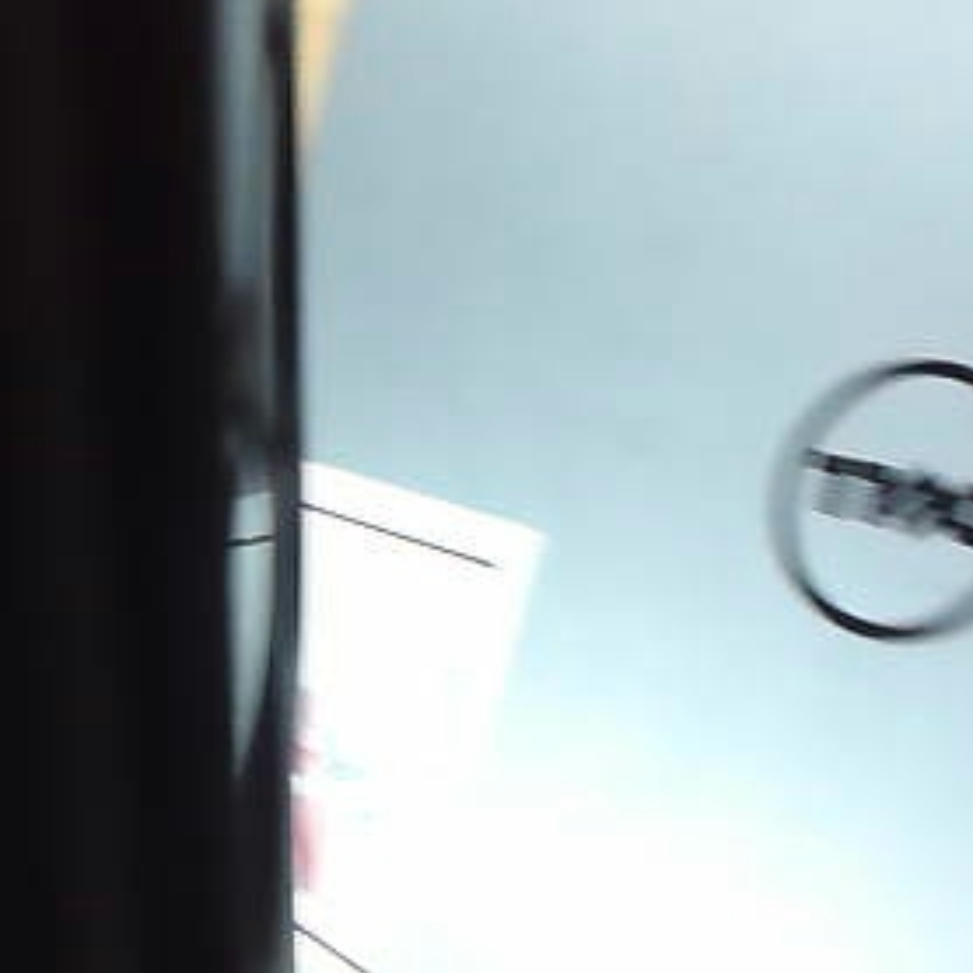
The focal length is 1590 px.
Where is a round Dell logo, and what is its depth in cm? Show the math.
Pixel: (901, 547)
Opposite edges: (911, 362), (911, 635)
Apparent span = 635 - 362 = 273 px
Physical span ≈ 3.9 cm
Depth = focal length · physical span / apparent span = 1590 · 3.9 / 273 = 22.7 cm
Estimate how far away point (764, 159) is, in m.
0.25
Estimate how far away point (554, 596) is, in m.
0.27
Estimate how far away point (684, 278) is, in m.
0.26
